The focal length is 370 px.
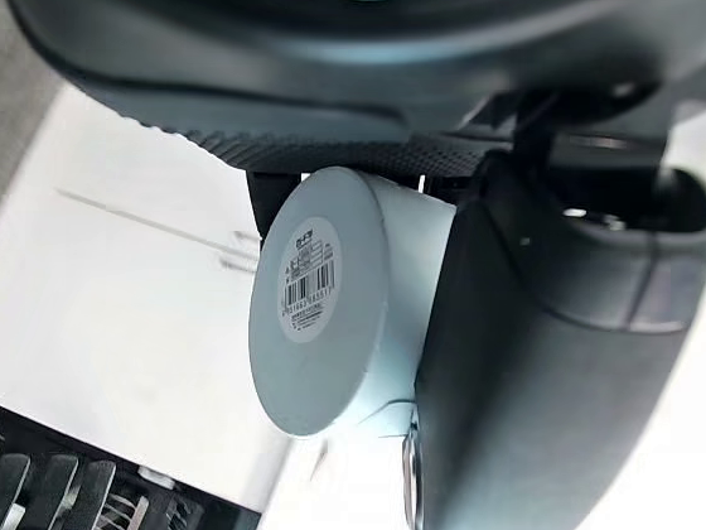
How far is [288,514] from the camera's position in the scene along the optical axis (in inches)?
22.11

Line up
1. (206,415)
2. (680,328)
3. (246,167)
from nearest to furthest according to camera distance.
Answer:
(680,328) → (246,167) → (206,415)

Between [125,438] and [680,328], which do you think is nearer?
[680,328]

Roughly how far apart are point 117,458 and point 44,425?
0.470 feet

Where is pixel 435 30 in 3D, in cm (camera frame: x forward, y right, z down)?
(4.0, 0.9, -2.4)

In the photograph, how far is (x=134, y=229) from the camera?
693mm

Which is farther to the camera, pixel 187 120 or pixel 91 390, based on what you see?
pixel 91 390

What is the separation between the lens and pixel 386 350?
0.070m

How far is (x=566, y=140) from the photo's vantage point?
47 mm

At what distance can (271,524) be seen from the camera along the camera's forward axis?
22.22 inches

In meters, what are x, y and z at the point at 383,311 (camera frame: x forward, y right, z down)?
(0.071, 0.006, 0.009)

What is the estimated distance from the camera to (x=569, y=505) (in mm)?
57

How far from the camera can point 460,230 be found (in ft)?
0.188

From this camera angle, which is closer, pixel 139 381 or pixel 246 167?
pixel 246 167

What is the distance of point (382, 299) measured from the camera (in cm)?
7.1

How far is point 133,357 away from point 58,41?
718 mm

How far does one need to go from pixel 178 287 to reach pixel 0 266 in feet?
1.114

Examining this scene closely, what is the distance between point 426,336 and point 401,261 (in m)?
0.015

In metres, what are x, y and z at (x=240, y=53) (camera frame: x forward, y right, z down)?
(0.044, -0.012, -0.023)

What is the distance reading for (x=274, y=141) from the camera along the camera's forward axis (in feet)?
0.266

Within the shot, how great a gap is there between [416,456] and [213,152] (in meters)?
0.079

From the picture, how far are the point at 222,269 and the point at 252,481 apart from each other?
0.355 m

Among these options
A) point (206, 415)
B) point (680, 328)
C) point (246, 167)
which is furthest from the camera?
point (206, 415)
